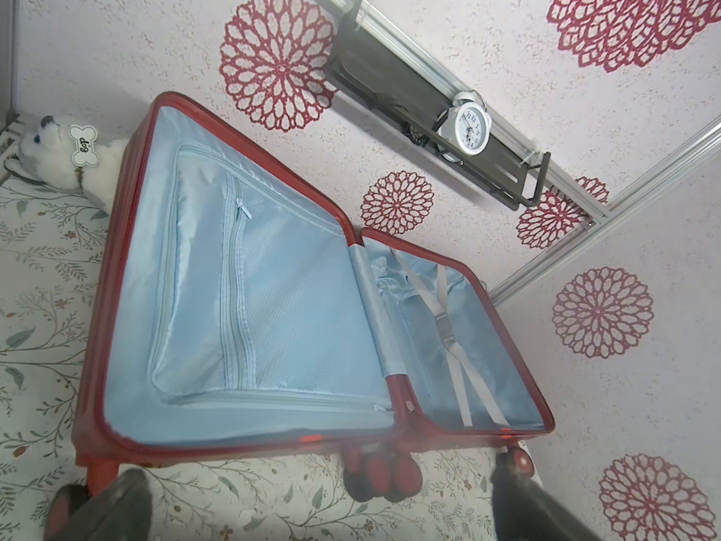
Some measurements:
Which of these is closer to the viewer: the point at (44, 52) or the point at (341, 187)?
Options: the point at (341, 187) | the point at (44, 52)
the point at (44, 52)
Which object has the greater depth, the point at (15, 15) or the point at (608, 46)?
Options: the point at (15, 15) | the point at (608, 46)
the point at (608, 46)
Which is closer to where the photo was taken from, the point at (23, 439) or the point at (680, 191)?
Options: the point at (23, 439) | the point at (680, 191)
the point at (23, 439)
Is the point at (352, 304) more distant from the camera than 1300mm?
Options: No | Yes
No
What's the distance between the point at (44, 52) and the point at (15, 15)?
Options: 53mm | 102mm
53mm
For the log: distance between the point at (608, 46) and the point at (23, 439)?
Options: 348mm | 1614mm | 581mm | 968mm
968mm
